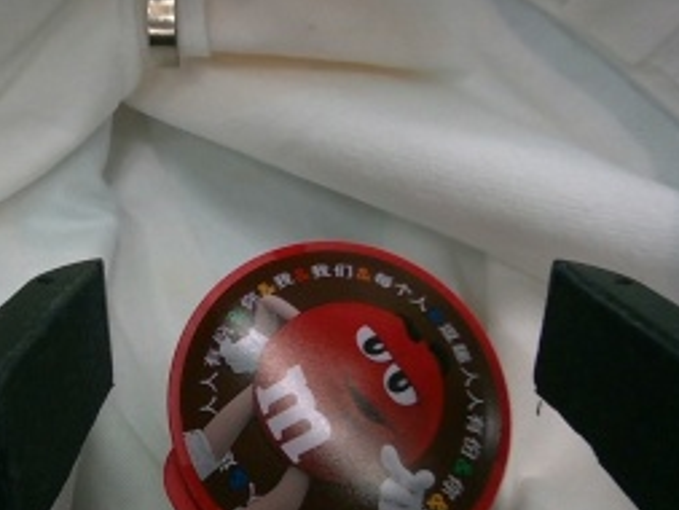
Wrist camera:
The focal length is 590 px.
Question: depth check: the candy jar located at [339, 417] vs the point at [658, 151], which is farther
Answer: The point at [658, 151]

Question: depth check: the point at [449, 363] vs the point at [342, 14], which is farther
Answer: The point at [342, 14]

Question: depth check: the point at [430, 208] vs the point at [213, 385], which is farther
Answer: The point at [430, 208]

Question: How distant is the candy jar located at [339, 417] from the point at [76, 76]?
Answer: 12.2 cm

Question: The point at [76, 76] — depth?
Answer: 15.8 cm

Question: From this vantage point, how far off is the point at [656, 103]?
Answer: 16.0 cm

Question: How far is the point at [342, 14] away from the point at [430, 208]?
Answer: 6.0 cm

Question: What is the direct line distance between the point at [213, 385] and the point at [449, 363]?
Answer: 4.4 cm

